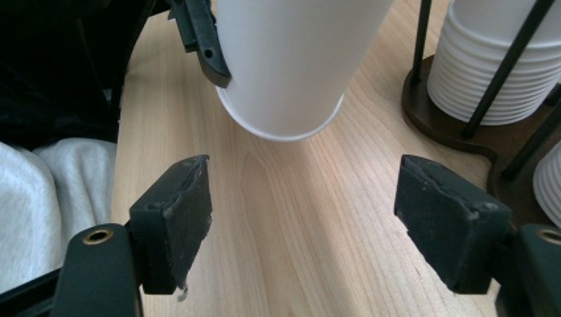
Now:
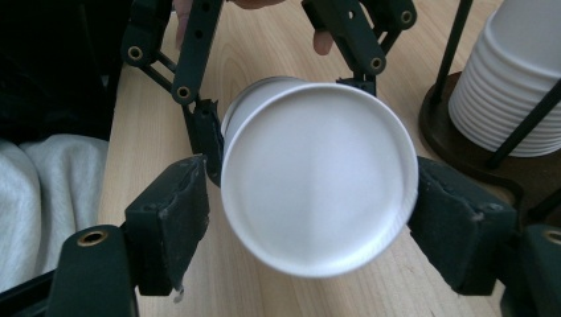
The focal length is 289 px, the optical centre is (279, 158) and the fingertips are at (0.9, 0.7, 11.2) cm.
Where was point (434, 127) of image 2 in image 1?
[415, 105]
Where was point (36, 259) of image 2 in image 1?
[59, 242]
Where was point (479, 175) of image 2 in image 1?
[457, 144]
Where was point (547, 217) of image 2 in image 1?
[517, 176]
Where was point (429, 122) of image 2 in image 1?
[410, 101]
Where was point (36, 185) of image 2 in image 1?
[52, 180]
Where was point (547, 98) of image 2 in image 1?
[502, 67]
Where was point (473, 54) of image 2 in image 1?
[441, 36]
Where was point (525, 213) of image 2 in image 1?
[499, 175]
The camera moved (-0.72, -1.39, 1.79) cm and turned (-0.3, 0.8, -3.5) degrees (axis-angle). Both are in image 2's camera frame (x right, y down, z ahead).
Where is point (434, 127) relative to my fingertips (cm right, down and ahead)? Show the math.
Same point in image 1: (415, 105)
Lens distortion: small
With the camera's turn undone = (415, 105) rotated by (0.3, -0.8, 3.5) degrees = (413, 112)
Parallax in x = 413 - 434 = -21 px
Pixels from centre = 413 - 279 = 134 px
Depth = (focal length · move right - pixels from centre · move ahead) / parallax = (289 · (-0.72) - 134 · 1.79) / (-21) = (-208.08 - 239.86) / (-21) = -447.94 / (-21) = 21.3 cm
Right of the camera = (x - centre x) · depth / focal length = (434 - 279) · 21.3 / 289 = 11.4 cm
Down from the camera = (y - centre y) · depth / focal length = (127 - 158) · 21.3 / 289 = -2.3 cm
From the fingertips = (right, down, depth) - fingertips = (11.4, -2.3, 21.3) - (0.9, 0.7, 11.2) = (10.5, -3.0, 10.1) cm
Between the fingers? no
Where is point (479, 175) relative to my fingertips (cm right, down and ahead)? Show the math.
Same point in image 1: (457, 144)
Lens distortion: small
With the camera's turn undone = (457, 144) rotated by (0.3, -0.8, 3.5) degrees = (452, 153)
Parallax in x = 452 - 479 = -27 px
Pixels from centre = 452 - 279 = 173 px
Depth = (focal length · move right - pixels from centre · move ahead) / parallax = (289 · (-0.72) - 173 · 1.79) / (-27) = (-208.08 - 309.67) / (-27) = -517.75 / (-27) = 19.2 cm
Right of the camera = (x - centre x) · depth / focal length = (479 - 279) · 19.2 / 289 = 13.3 cm
Down from the camera = (y - centre y) · depth / focal length = (175 - 158) · 19.2 / 289 = 1.1 cm
From the fingertips = (right, down, depth) - fingertips = (13.3, 1.1, 19.2) - (0.9, 0.7, 11.2) = (12.4, 0.4, 8.0) cm
Between the fingers? no
